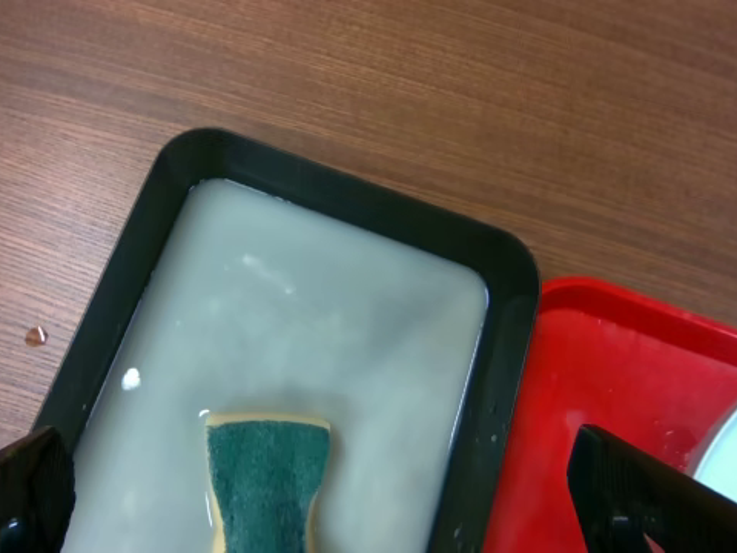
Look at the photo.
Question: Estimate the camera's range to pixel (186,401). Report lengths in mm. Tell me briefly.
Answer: The camera sees pixel (186,401) at a depth of 233 mm.

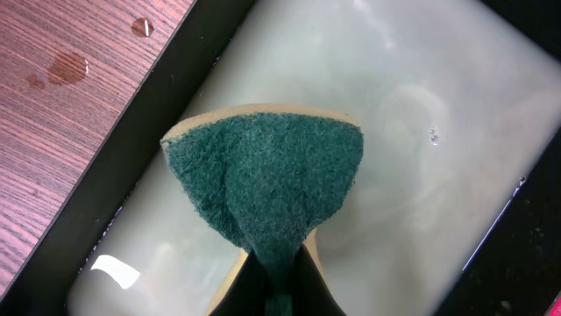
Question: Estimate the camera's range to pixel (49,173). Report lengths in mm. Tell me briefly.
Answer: The camera sees pixel (49,173) at a depth of 141 mm.

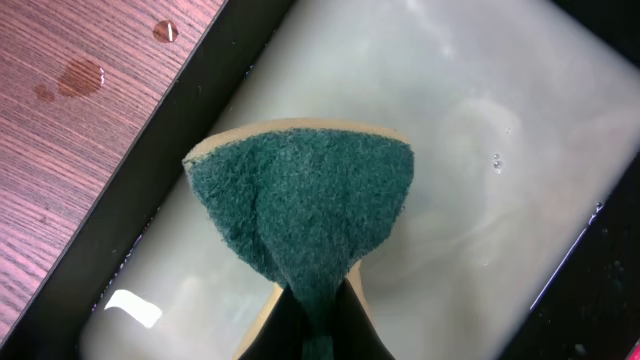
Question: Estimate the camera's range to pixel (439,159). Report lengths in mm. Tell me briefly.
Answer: The camera sees pixel (439,159) at a depth of 150 mm.

